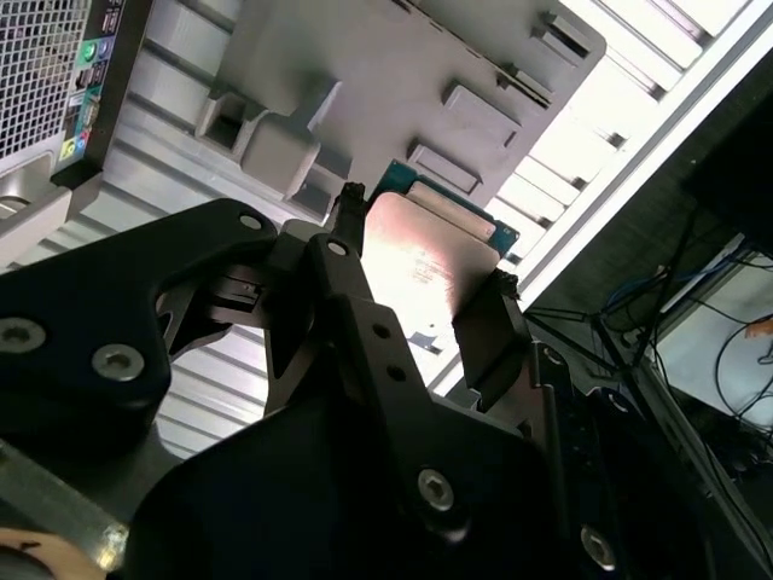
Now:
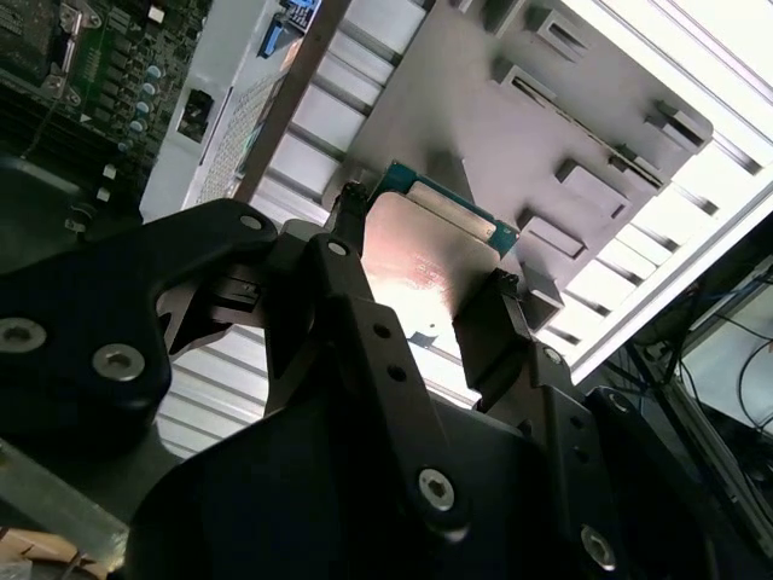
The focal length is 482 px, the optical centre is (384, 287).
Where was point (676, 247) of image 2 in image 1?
[585, 184]
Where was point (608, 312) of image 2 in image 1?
[519, 260]
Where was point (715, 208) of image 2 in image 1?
[622, 140]
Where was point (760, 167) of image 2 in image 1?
[664, 91]
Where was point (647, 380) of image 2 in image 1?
[617, 363]
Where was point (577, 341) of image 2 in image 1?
hidden
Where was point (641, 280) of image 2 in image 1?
[551, 223]
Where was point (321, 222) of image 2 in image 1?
[200, 158]
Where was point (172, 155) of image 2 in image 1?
out of view
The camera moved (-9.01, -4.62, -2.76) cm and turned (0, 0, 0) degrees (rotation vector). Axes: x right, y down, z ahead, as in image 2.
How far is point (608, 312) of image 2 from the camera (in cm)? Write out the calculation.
Match in image 1: (519, 260)
Lens distortion: small
Without the rotation = (519, 260) rotated by (0, 0, 0) degrees = (519, 260)
Shift in x = 519 − 608 = -89 px
Pixels from centre = 519 − 384 = 135 px
Depth = (focal length × move right − pixels from centre × move ahead) ÷ shift = (482 × (-9.01) − 135 × (-2.76)) ÷ (-89) = (-4342.82 − (-372.6)) ÷ (-89) = -3970.22 ÷ (-89) = 44.6 cm
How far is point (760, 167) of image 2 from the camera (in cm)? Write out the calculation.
Match in image 1: (664, 91)
Lens distortion: small
Without the rotation = (664, 91) rotated by (0, 0, 0) degrees = (664, 91)
Shift in x = 664 − 760 = -96 px
Pixels from centre = 664 − 384 = 280 px
Depth = (focal length × move right − pixels from centre × move ahead) ÷ shift = (482 × (-9.01) − 280 × (-2.76)) ÷ (-96) = (-4342.82 − (-772.8)) ÷ (-96) = -3570.02 ÷ (-96) = 37.2 cm
